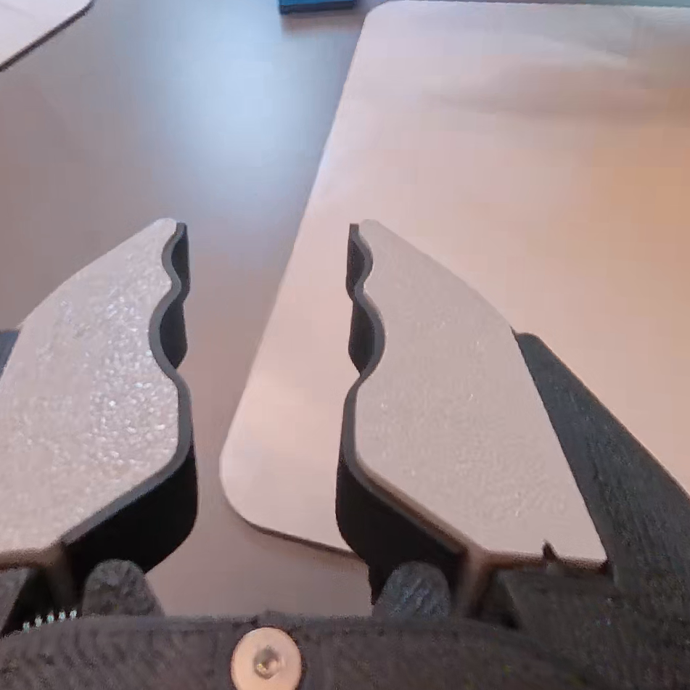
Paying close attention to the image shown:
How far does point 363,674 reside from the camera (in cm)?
5.5

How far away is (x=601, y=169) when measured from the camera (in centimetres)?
26.9

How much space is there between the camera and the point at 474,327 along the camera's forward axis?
0.325 feet

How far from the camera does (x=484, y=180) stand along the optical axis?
26.6 cm

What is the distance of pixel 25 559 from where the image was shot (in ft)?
0.20

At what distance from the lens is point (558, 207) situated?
25.8 centimetres

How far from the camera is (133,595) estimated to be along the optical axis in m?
0.06

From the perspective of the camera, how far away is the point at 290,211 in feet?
0.85

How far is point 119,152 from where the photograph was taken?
0.928ft
